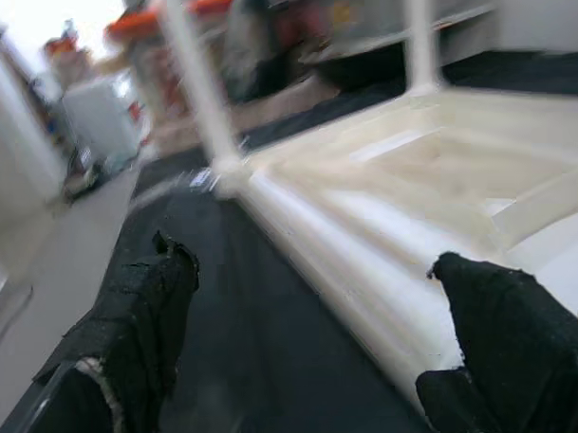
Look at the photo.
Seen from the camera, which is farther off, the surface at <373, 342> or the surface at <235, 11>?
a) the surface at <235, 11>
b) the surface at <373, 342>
a)
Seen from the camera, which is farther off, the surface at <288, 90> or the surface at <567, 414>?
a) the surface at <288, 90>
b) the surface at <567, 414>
a)
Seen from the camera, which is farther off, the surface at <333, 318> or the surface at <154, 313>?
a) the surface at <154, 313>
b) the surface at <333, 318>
b)
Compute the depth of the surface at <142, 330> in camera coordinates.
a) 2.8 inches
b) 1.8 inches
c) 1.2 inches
a)
